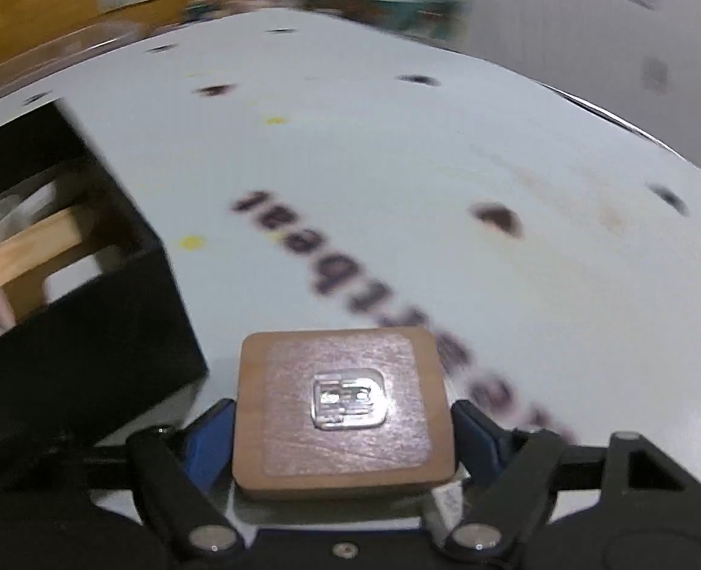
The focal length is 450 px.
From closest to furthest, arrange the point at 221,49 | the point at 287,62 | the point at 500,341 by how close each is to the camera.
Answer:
the point at 500,341 → the point at 287,62 → the point at 221,49

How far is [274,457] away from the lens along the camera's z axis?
0.370 feet

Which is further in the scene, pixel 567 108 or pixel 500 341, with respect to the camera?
pixel 567 108

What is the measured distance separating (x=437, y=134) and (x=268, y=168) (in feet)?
0.425

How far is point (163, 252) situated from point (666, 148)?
439mm

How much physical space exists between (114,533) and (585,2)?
45.20 inches

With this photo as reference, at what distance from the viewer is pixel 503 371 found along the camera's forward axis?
0.581 ft

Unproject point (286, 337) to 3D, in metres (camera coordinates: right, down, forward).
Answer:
(-0.020, 0.016, 0.137)

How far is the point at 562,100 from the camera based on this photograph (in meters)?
0.394

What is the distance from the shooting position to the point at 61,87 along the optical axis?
0.431 m

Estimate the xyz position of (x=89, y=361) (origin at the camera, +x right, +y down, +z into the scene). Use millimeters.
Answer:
(-84, 24, 126)

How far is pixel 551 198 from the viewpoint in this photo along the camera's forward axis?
0.268m

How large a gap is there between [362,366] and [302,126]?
0.795 ft

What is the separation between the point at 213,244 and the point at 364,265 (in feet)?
0.262

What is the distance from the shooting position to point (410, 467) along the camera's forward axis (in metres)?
0.111

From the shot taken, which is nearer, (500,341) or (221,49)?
(500,341)

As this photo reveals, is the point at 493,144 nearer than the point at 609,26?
Yes

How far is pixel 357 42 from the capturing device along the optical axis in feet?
1.610

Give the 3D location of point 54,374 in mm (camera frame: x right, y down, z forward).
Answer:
(-93, 27, 117)

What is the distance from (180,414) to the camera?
0.524ft

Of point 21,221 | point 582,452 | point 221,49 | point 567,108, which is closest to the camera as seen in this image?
point 582,452

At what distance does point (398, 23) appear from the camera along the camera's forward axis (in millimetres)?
928

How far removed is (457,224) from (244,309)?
0.125 meters
